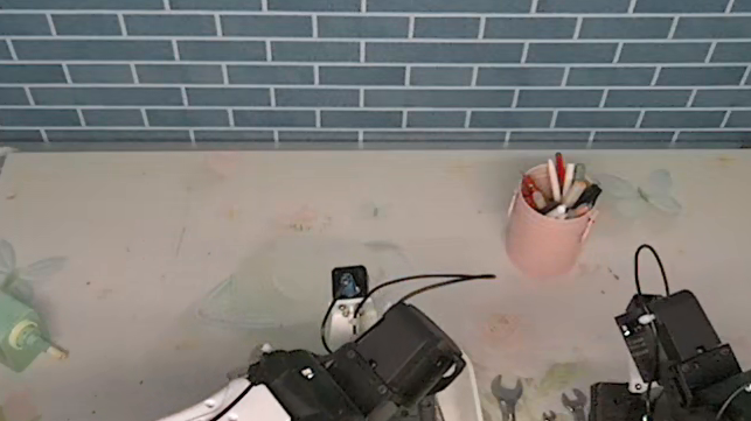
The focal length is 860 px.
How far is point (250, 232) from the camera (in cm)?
113.6
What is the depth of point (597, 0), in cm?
107.8
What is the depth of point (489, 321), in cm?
105.0
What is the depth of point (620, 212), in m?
1.166
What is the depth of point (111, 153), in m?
1.246
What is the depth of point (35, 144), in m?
1.265
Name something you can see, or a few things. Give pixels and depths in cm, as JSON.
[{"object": "pink pen cup", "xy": [551, 219], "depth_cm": 100.7}]
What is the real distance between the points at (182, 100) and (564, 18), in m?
0.533
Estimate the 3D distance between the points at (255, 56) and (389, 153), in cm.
24.9
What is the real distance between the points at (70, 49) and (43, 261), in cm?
28.1
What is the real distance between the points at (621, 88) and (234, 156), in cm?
55.3
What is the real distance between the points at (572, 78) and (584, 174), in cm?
19.3
